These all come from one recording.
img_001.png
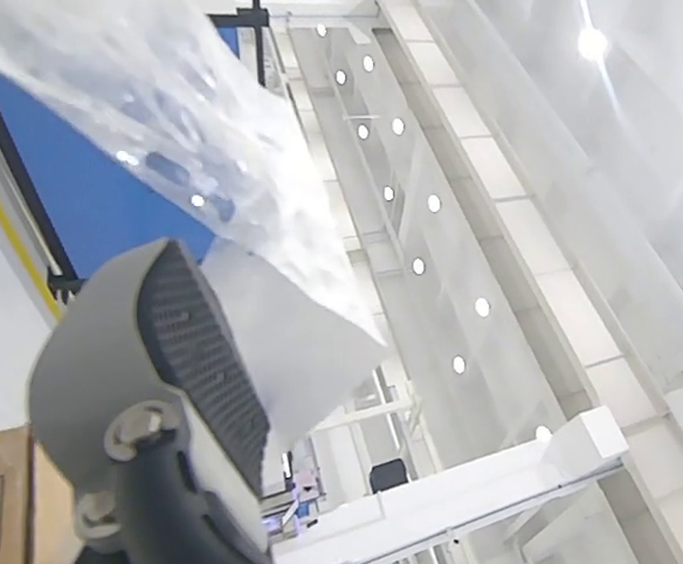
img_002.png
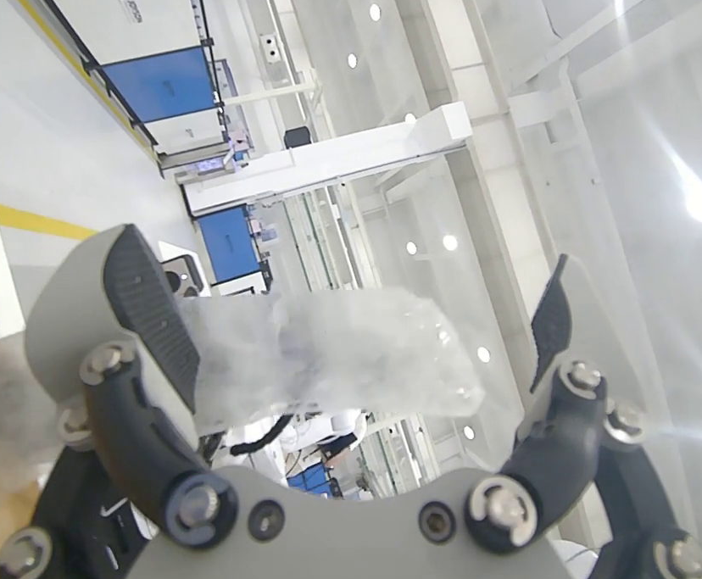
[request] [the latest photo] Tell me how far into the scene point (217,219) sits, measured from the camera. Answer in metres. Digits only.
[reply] 6.13
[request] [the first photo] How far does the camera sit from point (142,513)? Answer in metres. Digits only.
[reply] 0.08
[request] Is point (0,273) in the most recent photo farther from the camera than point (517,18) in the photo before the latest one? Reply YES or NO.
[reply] NO
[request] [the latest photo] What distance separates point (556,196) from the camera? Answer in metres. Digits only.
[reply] 4.76
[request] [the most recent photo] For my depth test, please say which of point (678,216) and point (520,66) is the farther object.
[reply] point (520,66)
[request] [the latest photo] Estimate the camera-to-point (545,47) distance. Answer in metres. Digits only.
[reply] 4.04
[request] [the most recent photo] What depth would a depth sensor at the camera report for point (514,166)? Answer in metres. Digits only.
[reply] 4.93
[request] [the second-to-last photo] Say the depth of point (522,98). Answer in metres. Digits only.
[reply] 6.03
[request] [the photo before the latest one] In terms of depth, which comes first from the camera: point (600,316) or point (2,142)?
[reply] point (2,142)
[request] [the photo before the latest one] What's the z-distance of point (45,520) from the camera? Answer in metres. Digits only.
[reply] 0.28
